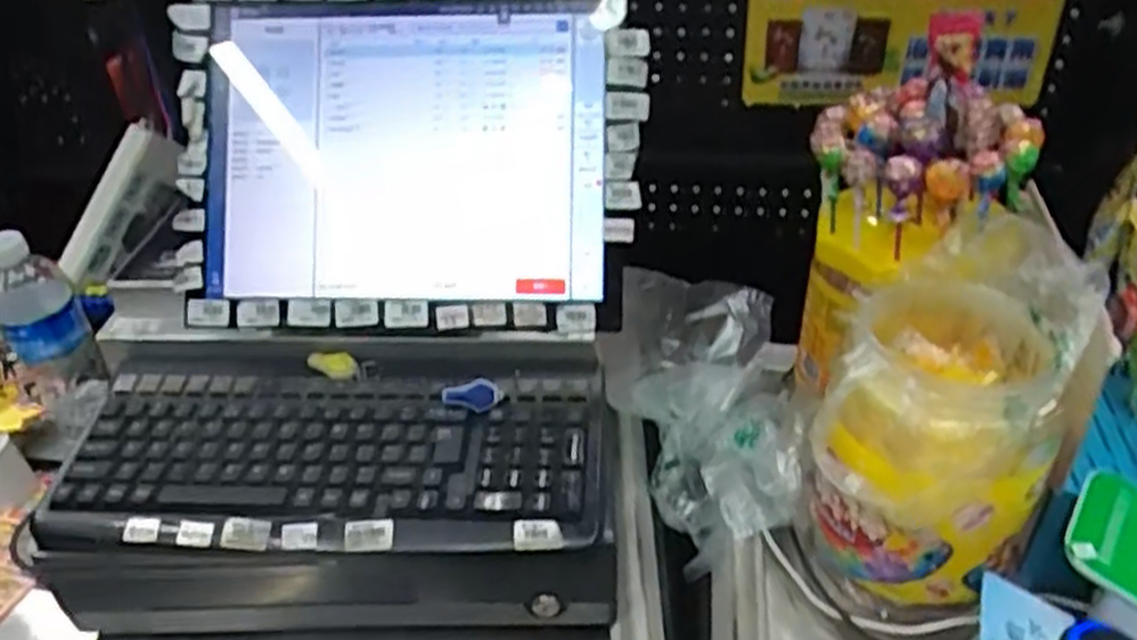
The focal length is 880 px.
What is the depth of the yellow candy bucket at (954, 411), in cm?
61.5
